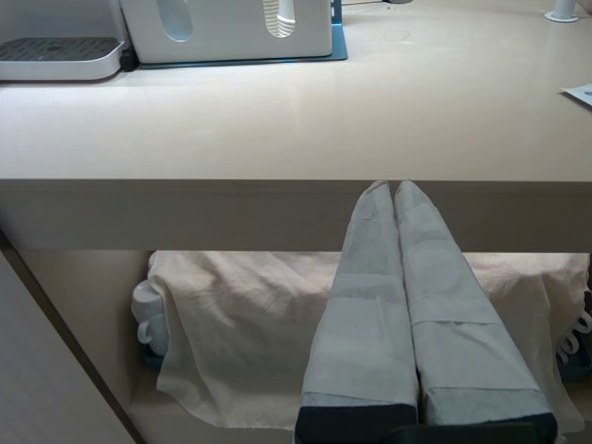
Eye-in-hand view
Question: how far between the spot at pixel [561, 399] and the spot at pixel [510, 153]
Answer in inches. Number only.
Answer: 19.5

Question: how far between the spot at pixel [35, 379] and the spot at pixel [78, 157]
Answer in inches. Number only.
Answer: 16.1

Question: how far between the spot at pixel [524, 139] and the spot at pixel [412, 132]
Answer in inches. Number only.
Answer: 4.7

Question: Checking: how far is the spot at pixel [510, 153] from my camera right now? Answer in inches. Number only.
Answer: 18.1

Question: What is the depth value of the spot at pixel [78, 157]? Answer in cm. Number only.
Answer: 51.7

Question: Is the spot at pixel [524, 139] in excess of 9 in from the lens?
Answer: Yep.

